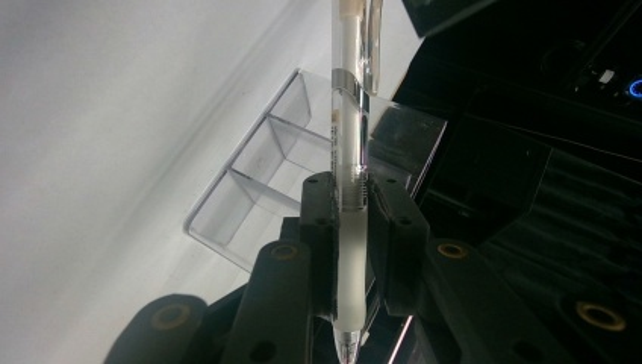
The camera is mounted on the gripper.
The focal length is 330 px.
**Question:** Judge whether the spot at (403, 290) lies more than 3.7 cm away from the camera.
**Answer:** yep

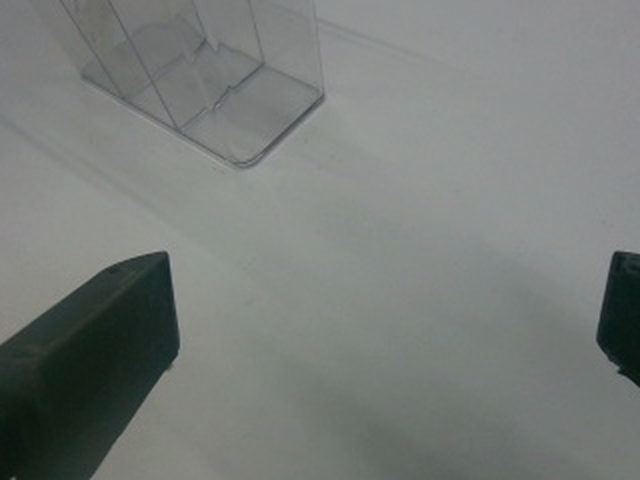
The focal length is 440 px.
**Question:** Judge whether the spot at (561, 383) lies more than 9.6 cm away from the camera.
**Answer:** yep

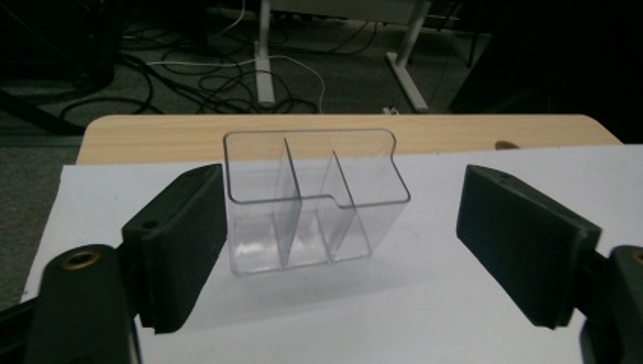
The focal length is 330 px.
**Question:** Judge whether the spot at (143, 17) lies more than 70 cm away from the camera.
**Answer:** yep

